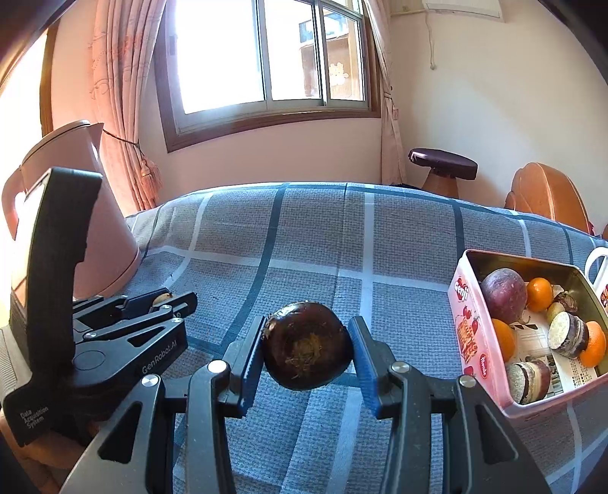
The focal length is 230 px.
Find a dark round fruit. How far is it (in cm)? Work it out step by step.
Pixel: (307, 345)
Opposite edges: (264, 360), (346, 329)
Size in the image = √((346 - 264)² + (360 - 329)²) = 88 px
Real size ≈ 4.0 cm
Depth = focal length · real size / size in the image = 230 · 4.0 / 88 = 10.5 cm
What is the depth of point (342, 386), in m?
0.14
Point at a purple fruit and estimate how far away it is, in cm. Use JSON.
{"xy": [503, 287], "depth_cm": 13.6}
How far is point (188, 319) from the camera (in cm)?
19.6
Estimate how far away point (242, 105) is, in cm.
100.4
